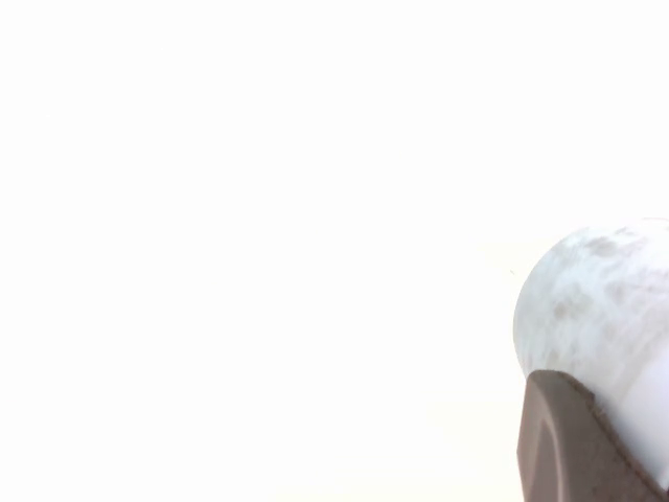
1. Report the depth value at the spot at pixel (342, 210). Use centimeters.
About 53.3cm
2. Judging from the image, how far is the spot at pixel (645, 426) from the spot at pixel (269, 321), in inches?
About 17.7in
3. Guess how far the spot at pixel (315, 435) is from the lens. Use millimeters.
About 570mm
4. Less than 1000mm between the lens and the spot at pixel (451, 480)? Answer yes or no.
Yes
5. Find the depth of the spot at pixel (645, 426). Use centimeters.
About 9.5cm
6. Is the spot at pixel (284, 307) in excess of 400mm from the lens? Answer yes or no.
Yes
